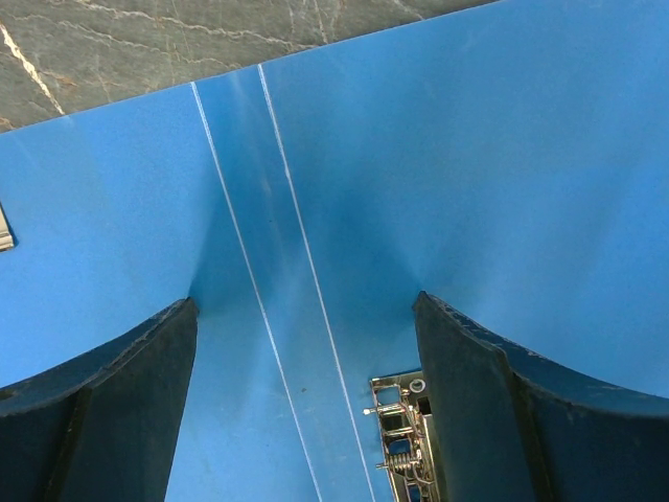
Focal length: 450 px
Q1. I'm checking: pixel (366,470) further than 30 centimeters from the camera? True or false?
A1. False.

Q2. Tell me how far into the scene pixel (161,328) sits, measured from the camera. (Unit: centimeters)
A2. Its depth is about 11.1 centimeters.

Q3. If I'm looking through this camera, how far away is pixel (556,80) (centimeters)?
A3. The depth is 13.0 centimeters.

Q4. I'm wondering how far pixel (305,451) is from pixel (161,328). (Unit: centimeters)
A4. They're about 8.2 centimeters apart.

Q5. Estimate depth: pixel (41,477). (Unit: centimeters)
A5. 6.0 centimeters.

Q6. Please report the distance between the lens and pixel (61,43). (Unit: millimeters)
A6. It's roughly 121 millimeters from the lens.

